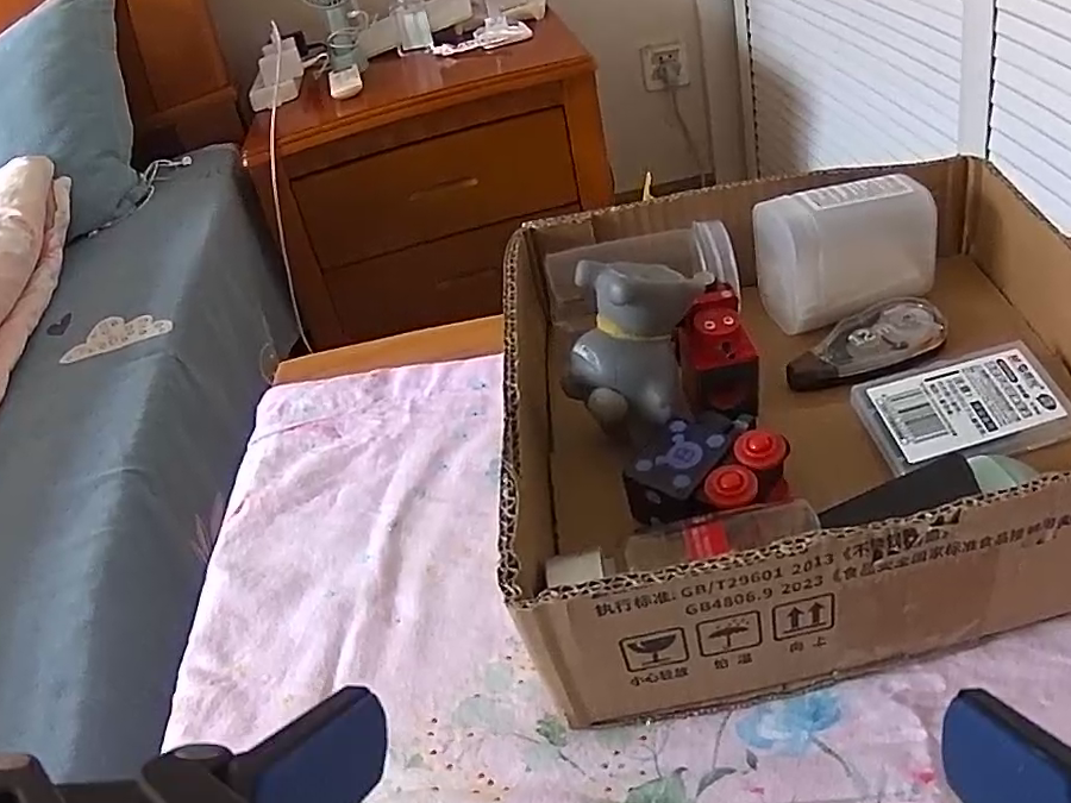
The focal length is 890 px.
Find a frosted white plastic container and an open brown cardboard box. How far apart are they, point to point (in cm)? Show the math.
Frosted white plastic container: pixel (841, 253), depth ~ 40.0 cm
Open brown cardboard box: pixel (864, 604), depth ~ 27.6 cm
Offset across the image ~ 14.8 cm
Depth offset = 40.0 - 27.6 = 12.4 cm
Total distance = sqrt(offset across the image**2 + depth offset**2) = sqrt(14.8**2 + 12.4**2) = 19.3 cm
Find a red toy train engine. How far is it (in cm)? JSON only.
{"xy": [719, 350], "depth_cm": 35.9}
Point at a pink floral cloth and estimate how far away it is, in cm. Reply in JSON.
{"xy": [390, 472], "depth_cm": 41.4}
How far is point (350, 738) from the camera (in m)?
0.123
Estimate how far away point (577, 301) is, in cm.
42.5
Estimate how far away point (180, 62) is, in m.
1.022
